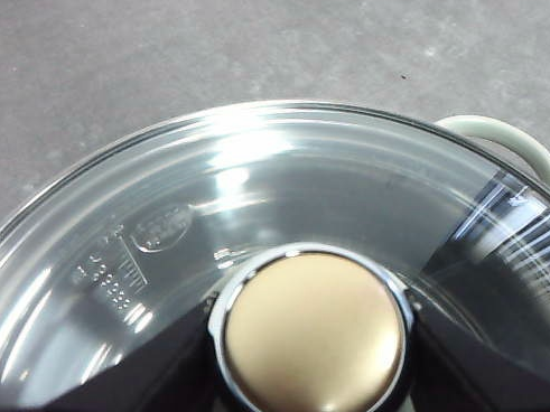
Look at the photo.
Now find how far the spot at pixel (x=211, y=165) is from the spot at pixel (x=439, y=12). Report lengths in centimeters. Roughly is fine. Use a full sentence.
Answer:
Measured in 3D, the distance from the spot at pixel (x=439, y=12) to the spot at pixel (x=211, y=165) is 35 cm.
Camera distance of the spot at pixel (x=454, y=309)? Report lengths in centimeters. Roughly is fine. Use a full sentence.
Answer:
Measured from the camera, the spot at pixel (x=454, y=309) is 20 cm away.
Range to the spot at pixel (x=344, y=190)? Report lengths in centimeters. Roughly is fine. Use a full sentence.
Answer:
The depth of the spot at pixel (x=344, y=190) is 20 cm.
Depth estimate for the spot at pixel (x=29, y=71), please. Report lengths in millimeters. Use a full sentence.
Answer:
The z-distance from the camera to the spot at pixel (x=29, y=71) is 429 mm.
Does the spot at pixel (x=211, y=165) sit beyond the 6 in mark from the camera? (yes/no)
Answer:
yes
